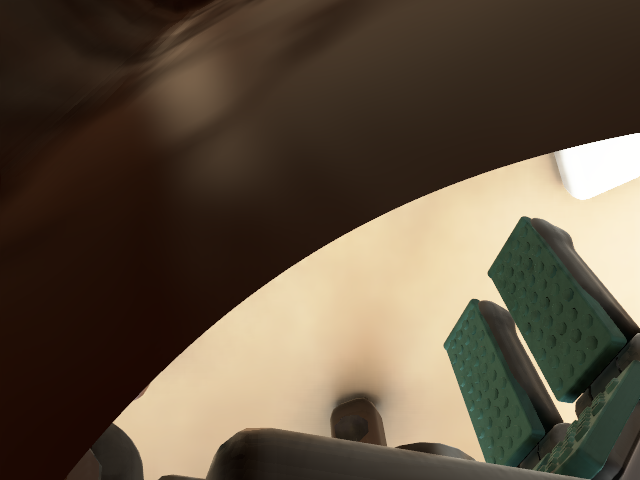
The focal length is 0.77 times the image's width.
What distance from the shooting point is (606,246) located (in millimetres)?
256

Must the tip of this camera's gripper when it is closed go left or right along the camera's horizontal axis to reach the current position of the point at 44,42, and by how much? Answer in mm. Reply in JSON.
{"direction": "left", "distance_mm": 49}

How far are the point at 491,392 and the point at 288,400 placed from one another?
201 millimetres

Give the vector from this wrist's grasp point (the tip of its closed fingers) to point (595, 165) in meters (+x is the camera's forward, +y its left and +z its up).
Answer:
(0.073, -0.124, 0.032)

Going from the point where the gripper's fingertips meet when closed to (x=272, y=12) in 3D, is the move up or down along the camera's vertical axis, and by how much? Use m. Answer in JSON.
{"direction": "up", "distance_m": 0.037}

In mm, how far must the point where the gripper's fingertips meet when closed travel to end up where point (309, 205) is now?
113

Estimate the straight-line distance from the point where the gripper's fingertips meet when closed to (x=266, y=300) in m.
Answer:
0.133

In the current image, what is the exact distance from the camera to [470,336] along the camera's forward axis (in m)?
0.145

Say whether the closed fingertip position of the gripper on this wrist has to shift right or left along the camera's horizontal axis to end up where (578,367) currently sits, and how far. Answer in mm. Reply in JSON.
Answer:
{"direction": "right", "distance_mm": 61}

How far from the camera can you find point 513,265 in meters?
0.132

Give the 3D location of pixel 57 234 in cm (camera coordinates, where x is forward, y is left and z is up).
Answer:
(3.9, 2.1, 0.0)

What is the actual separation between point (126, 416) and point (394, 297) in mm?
184

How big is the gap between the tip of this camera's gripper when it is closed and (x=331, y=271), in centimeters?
12.1

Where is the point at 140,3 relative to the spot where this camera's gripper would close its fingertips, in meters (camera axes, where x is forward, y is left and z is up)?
(0.025, 0.051, 0.077)

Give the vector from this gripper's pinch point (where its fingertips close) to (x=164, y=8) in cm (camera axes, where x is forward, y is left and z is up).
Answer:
(3.6, 4.7, 8.1)

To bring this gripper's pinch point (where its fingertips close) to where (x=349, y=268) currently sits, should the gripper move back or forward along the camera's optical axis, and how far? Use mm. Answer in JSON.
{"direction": "forward", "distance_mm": 119}

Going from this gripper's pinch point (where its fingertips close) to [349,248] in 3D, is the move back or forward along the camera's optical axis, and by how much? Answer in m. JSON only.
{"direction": "forward", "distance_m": 0.112}

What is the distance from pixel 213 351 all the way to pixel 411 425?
0.143m

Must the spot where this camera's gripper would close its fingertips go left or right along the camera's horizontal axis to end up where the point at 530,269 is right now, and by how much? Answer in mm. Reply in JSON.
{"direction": "right", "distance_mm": 60}

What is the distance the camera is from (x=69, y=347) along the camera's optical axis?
2.3 cm
